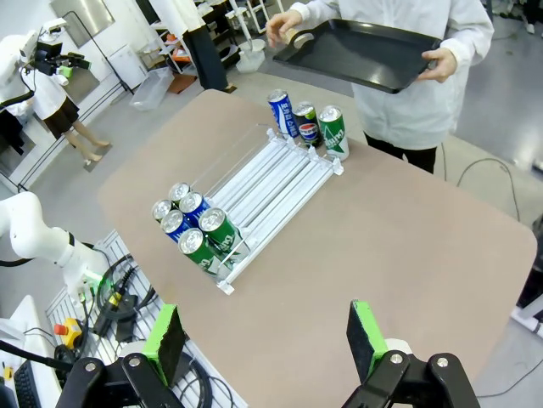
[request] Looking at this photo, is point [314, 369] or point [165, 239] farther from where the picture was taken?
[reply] point [165, 239]
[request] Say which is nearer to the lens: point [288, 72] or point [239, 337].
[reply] point [239, 337]
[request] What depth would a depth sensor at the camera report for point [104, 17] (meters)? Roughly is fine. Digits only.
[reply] 3.2
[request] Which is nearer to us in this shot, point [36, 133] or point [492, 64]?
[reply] point [492, 64]
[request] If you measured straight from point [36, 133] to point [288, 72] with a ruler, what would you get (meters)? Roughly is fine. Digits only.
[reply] 3.6
